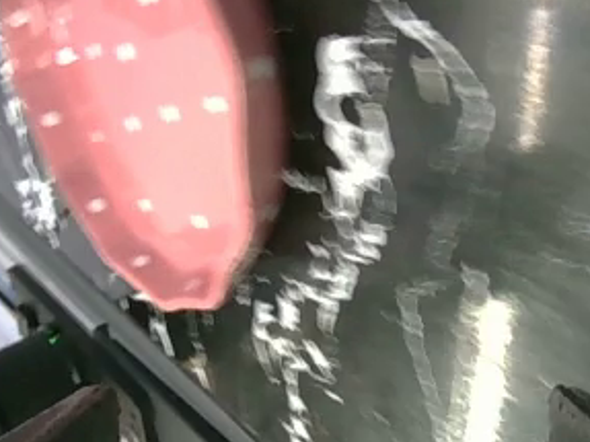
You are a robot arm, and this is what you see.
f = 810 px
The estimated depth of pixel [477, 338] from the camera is 22.6 cm.
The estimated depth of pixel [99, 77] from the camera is 35.2 cm.
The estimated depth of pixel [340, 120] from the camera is 24.4 cm.
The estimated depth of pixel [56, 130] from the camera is 39.0 cm.
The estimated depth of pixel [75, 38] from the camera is 35.6 cm.
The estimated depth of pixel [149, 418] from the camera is 48.0 cm.
